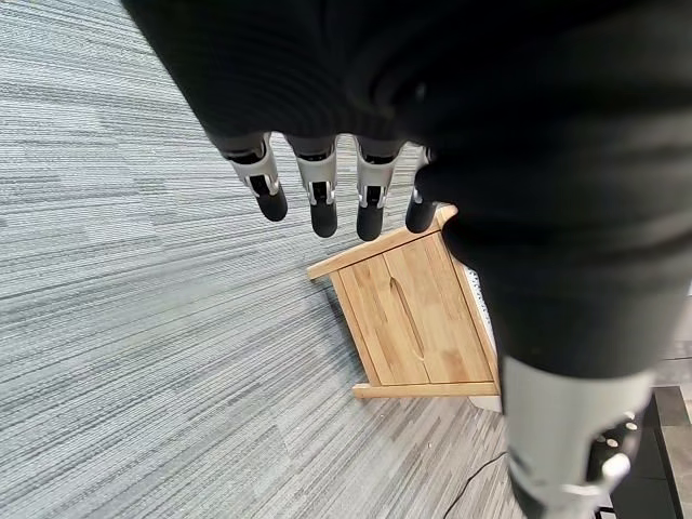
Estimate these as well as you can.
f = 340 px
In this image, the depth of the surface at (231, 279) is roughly 0.69m.
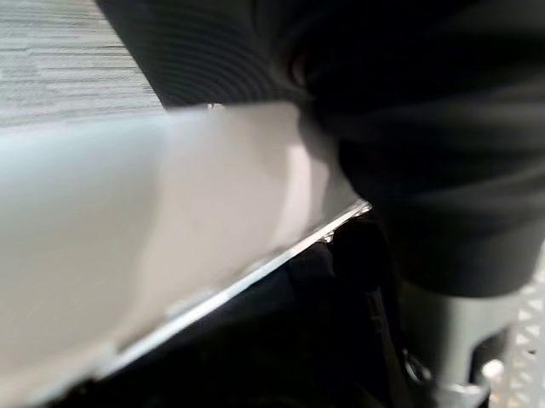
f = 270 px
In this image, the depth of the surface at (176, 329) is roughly 0.06m.
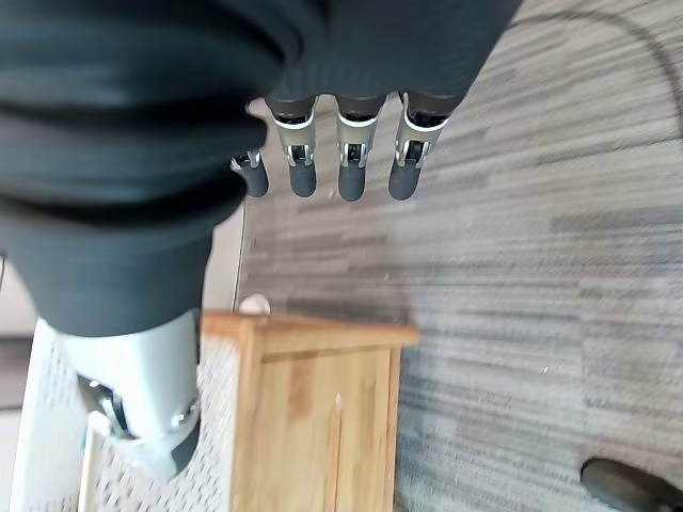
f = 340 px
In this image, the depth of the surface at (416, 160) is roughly 0.16m.
